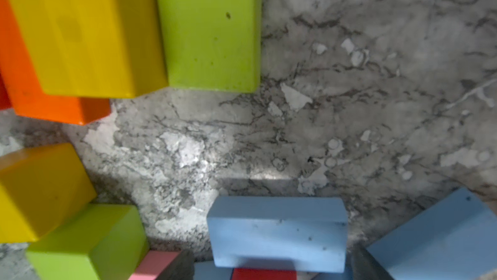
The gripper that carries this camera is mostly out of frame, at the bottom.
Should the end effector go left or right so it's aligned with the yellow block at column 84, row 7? Left
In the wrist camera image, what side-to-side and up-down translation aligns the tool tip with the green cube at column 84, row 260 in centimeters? 7.9 cm to the left; 0.8 cm up
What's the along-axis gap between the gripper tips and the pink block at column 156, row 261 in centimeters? 1.4 cm
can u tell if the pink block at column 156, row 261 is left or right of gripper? Left
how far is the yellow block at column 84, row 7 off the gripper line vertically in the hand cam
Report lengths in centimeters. 9.2 cm up
